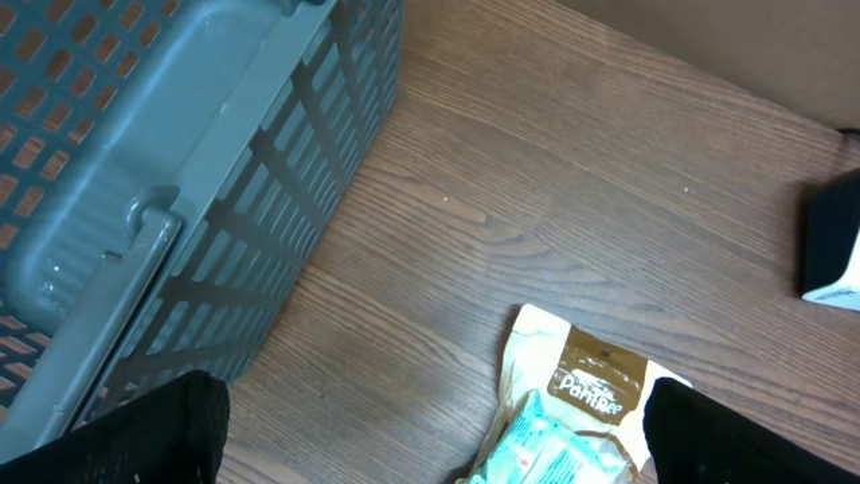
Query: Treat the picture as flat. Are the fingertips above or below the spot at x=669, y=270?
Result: Below
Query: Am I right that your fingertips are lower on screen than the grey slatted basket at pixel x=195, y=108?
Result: Yep
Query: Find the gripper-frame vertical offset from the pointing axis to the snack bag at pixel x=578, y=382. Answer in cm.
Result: Down: 18.3 centimetres
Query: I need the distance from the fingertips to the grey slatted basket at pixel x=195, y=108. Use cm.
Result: 42.9 centimetres
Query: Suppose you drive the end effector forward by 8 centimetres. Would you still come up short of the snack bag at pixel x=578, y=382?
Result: Yep
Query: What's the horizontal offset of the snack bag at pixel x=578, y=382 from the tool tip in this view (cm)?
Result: Right: 11.9 centimetres
